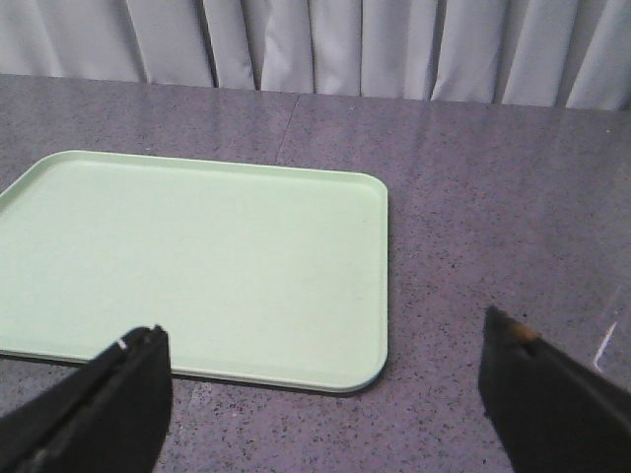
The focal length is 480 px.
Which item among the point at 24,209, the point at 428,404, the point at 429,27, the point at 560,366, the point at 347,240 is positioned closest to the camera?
the point at 560,366

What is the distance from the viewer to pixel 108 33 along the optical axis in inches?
27.92

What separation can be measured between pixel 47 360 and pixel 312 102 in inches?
19.03

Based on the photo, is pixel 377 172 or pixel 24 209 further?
pixel 377 172

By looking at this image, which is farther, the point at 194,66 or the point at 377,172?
the point at 194,66

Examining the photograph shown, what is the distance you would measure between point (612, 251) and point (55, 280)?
48.0cm

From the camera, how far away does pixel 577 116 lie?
26.23 inches

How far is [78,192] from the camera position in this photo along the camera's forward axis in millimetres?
497

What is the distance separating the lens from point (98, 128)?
2.043 feet

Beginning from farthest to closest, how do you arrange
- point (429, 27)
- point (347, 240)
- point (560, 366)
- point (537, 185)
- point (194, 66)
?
point (194, 66) > point (429, 27) > point (537, 185) > point (347, 240) > point (560, 366)

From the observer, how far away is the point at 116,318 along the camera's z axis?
0.37 meters

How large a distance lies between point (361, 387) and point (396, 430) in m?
0.03

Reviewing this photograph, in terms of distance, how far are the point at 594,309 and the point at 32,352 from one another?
16.40 inches

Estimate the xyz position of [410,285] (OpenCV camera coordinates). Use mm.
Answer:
(81, 50, 403)

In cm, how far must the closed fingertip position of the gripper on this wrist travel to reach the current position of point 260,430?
21.0

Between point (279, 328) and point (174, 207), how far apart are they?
18.3cm

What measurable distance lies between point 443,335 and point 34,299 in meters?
0.32

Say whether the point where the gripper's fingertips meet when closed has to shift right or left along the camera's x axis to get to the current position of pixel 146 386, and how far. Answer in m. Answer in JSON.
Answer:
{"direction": "left", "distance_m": 0.038}

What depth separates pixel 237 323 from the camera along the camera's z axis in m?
0.36

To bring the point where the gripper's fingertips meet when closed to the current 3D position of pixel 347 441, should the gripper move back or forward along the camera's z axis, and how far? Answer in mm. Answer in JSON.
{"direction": "forward", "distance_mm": 179}

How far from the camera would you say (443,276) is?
16.22 inches

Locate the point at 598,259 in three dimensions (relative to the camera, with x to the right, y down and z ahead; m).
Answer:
(0.252, 0.030, 0.431)

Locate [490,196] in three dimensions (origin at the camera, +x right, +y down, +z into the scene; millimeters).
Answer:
(186, -30, 510)

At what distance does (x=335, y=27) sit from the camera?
668mm

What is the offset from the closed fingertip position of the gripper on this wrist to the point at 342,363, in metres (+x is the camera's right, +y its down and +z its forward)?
(0.018, 0.064, 0.221)

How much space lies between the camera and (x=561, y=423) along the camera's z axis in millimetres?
81
